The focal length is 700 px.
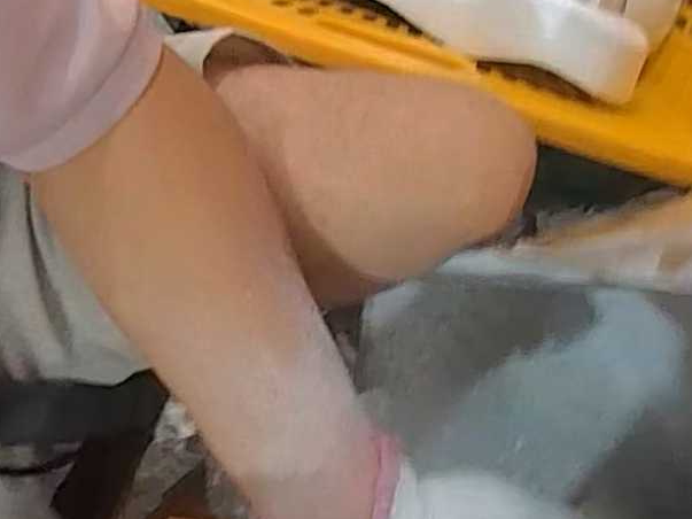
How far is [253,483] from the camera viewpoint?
0.969 feet

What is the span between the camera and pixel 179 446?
0.952 m

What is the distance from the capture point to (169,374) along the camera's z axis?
301mm

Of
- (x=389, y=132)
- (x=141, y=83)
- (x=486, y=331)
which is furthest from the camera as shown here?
(x=486, y=331)

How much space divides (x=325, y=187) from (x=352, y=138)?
0.026m

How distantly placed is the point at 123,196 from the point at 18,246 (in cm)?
9.9

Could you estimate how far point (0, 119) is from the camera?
0.768ft

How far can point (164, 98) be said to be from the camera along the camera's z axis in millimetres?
281

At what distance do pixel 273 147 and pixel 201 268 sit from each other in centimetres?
7.3

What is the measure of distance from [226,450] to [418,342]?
0.964ft

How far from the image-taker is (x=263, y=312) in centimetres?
29.0

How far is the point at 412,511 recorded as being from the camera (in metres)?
0.288

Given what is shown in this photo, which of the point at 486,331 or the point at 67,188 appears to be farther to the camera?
the point at 486,331

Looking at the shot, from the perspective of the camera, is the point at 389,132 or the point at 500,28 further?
the point at 500,28

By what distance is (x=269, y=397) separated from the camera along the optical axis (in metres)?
0.289

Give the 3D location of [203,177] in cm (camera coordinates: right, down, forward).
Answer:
(-5.8, -3.4, 28.2)

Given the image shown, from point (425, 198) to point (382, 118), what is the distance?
0.138 ft

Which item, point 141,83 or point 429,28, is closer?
point 141,83

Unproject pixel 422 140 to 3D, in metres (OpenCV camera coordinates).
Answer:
(0.036, -0.056, 0.317)

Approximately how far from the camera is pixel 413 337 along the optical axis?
1.857ft

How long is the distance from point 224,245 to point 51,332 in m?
0.134

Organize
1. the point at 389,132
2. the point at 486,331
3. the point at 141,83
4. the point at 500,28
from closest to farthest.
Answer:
the point at 141,83, the point at 389,132, the point at 500,28, the point at 486,331

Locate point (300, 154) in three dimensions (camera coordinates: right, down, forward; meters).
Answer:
(-0.021, -0.050, 0.321)
